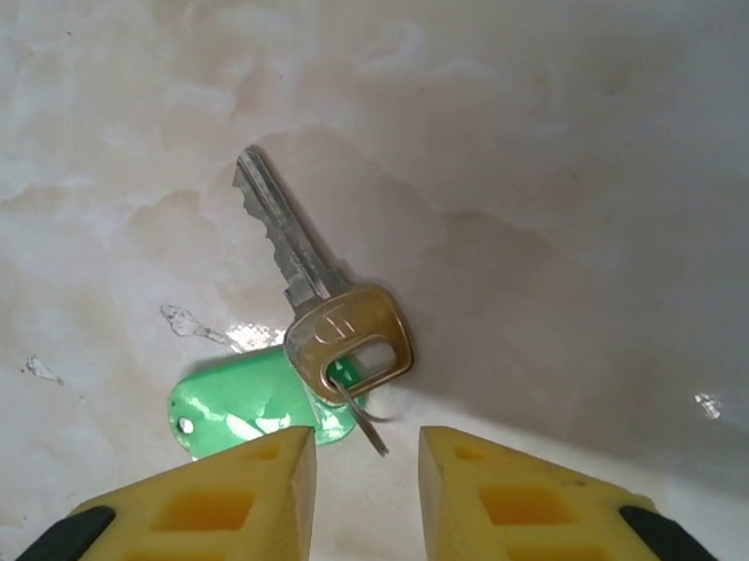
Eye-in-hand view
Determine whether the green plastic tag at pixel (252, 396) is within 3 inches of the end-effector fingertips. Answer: yes
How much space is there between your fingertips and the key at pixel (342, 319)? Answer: 2.5 centimetres
